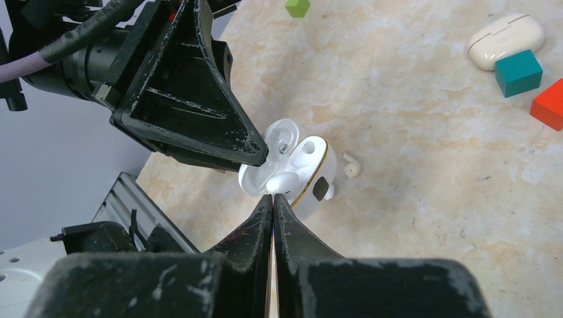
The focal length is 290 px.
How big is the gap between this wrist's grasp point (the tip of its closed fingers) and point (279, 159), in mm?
33

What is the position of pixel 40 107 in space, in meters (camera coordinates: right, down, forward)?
(-0.399, -0.088, 0.468)

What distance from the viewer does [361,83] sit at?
353 mm

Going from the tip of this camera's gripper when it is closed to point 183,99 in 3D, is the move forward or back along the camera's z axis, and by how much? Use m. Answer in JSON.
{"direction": "forward", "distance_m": 0.024}

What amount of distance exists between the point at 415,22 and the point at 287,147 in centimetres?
27.7

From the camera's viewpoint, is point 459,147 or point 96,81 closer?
point 96,81

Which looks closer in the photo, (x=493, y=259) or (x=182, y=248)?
(x=493, y=259)

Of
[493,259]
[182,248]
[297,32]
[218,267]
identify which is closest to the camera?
[218,267]

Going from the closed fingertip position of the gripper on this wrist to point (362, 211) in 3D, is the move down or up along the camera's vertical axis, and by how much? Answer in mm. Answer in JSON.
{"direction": "down", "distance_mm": 31}

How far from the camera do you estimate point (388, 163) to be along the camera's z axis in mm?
298

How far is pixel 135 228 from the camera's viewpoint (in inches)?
18.02

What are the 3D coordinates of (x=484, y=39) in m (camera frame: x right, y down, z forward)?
(0.190, -0.114, 0.265)

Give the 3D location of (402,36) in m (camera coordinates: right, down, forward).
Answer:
(0.146, -0.151, 0.344)

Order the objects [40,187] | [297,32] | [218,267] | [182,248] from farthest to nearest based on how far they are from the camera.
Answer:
1. [40,187]
2. [297,32]
3. [182,248]
4. [218,267]

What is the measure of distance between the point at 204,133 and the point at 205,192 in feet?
0.937

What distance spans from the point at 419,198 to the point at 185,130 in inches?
8.60

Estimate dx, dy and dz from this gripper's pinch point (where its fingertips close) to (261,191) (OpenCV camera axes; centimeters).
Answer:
(-0.8, -0.2, 2.3)

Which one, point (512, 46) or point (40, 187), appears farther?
point (40, 187)

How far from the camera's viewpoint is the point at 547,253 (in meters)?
0.208

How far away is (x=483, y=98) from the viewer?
0.885 feet

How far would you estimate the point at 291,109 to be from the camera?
0.401m

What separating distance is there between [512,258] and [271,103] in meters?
0.326

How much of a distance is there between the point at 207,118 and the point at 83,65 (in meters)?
0.097

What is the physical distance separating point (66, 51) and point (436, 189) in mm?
292

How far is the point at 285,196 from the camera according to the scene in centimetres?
15.7

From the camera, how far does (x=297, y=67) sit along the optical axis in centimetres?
42.6

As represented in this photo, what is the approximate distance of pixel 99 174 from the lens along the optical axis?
57.2 centimetres
